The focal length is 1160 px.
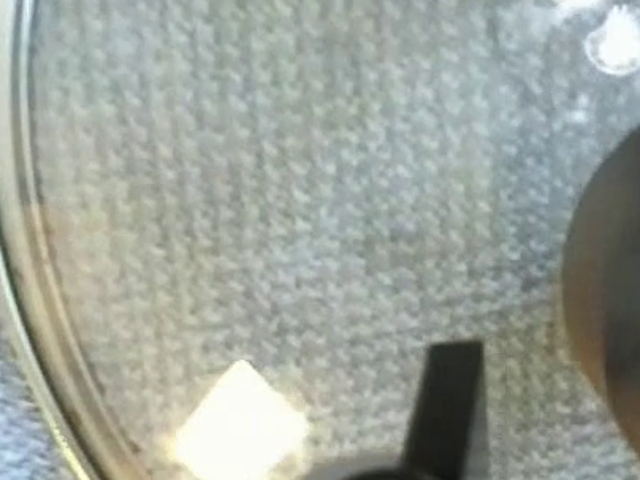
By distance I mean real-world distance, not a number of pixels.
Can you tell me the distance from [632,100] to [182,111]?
7.9cm

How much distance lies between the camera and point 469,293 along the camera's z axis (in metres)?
0.21

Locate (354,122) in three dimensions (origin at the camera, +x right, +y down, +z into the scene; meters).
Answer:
(0.006, -0.020, 0.208)

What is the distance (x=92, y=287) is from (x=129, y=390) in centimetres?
2.1

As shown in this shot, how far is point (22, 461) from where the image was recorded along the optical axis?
0.24 metres

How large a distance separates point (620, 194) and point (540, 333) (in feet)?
0.19

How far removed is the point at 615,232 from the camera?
156 mm

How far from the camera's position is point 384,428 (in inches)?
8.87

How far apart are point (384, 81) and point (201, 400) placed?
73 mm

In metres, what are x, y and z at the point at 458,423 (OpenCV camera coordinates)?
(0.016, 0.021, 0.133)

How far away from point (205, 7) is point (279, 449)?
8.4 centimetres

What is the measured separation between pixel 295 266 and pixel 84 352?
4.6 cm

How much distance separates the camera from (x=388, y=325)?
21.8 cm

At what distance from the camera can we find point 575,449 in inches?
8.50

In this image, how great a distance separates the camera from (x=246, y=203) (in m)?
0.22

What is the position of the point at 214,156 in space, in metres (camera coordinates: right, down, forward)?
(-0.018, -0.015, 0.217)

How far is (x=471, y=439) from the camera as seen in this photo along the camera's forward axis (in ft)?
0.43

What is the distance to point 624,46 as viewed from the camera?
7.50 inches
